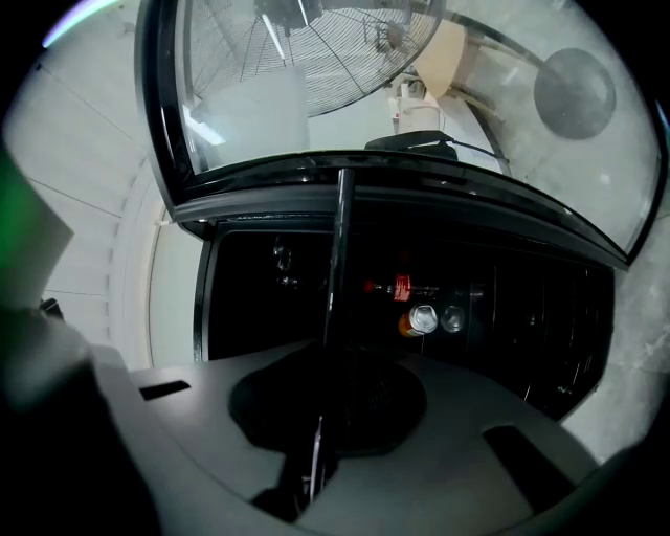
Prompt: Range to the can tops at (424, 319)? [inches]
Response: About 11.2 in

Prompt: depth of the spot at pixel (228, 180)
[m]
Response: About 0.103 m

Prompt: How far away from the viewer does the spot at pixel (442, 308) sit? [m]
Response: About 0.290 m

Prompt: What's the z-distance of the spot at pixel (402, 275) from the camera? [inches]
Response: About 12.1 in

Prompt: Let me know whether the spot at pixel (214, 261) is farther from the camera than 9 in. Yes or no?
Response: No

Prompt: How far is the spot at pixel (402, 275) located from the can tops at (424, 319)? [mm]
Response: About 101 mm

